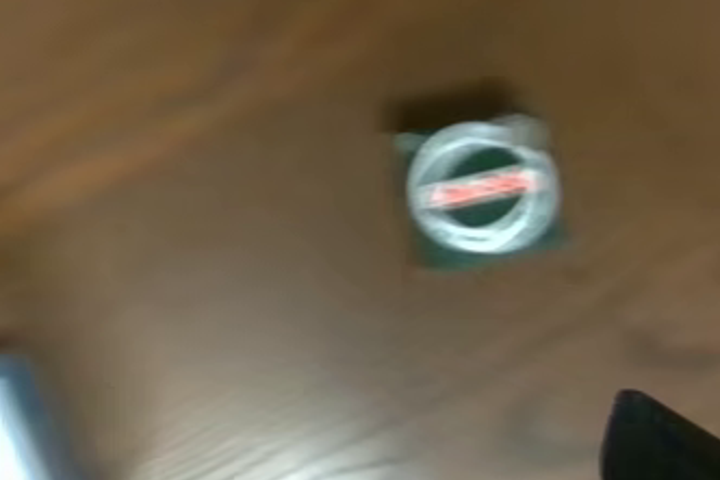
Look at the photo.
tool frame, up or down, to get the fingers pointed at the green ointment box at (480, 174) Shift down.
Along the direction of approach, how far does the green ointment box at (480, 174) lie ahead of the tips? Approx. 8.1 inches.
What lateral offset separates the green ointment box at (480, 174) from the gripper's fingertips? About 3.0 inches right.
